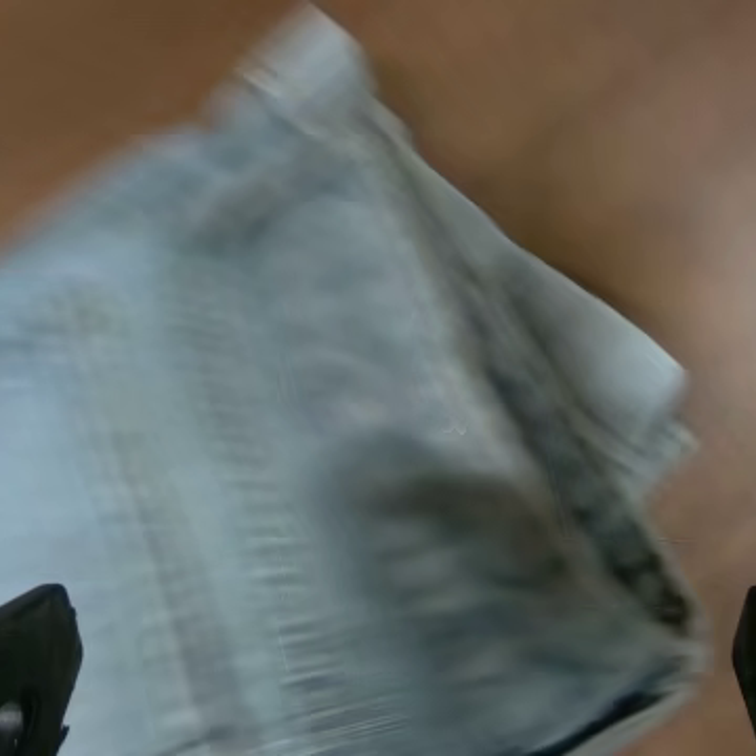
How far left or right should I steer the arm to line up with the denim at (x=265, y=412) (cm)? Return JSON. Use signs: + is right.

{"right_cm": -5}

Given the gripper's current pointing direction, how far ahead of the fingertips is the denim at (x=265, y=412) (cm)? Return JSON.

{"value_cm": 14}

